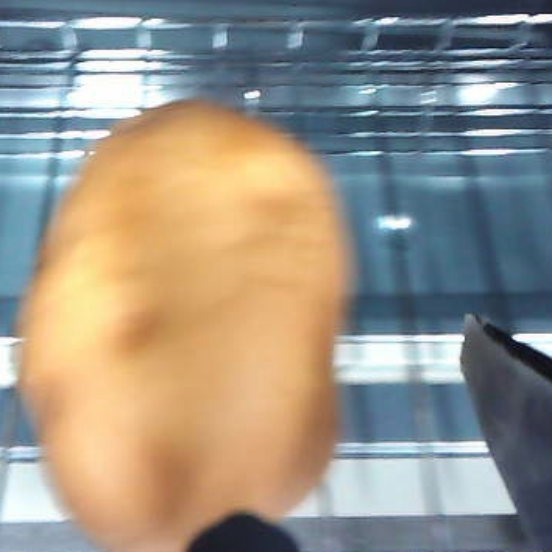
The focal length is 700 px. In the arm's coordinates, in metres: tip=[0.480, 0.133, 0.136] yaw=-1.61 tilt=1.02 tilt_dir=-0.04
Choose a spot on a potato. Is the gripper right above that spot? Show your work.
Potato: at (192, 325)
Spot straight below the gripper: (233, 338)
Gap right in the picture ≈ -0.008 m
Gap up in the picture ≈ 0.002 m
Picture right, in the arm's axes = (cos(yaw), sin(yaw)) = (cos(-1.61), sin(-1.61)) = (-0.039, -0.999)
Picture up, in the arm's axes = (-sin(yaw), cos(yaw)) = (0.999, -0.039)
Move = gap right · picture right + gap up · picture up = -0.008 · (-0.039, -0.999) + 0.002 · (0.999, -0.039) = (0.002, 0.008) m
Goal = tip + move = (0.480, 0.133) + (0.002, 0.008) = (0.482, 0.141) m
Distance to move = √(0.002² + 0.008²) = 0.008 m
Lined up (within 0.02 m)? 0.008 < 0.02, so yes
